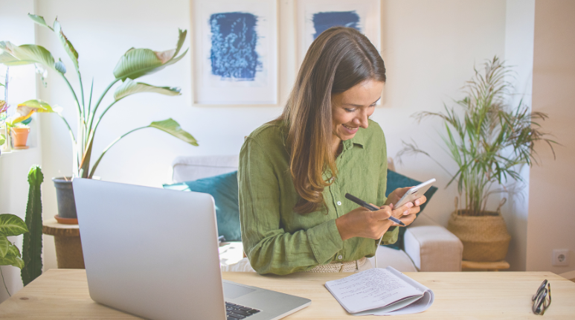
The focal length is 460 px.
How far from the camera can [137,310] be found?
924 millimetres

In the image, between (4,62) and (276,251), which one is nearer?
(276,251)

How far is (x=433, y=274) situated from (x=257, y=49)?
220 cm

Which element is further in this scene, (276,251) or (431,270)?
(431,270)

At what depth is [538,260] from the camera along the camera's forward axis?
287cm

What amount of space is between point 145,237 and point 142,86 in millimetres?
1794

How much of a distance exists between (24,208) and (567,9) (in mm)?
3441

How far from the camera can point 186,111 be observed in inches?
123

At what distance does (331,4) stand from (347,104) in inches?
79.8

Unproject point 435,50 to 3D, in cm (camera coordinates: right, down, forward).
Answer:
(100, -73, 308)

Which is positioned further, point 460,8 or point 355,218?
point 460,8

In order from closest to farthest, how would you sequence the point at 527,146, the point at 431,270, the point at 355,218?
1. the point at 355,218
2. the point at 431,270
3. the point at 527,146

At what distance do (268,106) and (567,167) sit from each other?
1.92 m

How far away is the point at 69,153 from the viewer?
3105 mm

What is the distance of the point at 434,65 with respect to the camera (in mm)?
3089

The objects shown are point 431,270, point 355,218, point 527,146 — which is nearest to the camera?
point 355,218

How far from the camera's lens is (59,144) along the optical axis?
3093 mm

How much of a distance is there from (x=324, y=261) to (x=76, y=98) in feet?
6.19

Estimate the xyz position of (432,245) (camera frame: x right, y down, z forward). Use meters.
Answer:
(0.73, 0.43, 2.32)

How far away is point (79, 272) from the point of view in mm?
1223

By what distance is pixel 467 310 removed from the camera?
96 centimetres

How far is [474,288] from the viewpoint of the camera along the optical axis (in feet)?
3.60

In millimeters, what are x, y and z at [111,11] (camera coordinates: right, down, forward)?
(-1163, -983, 3033)
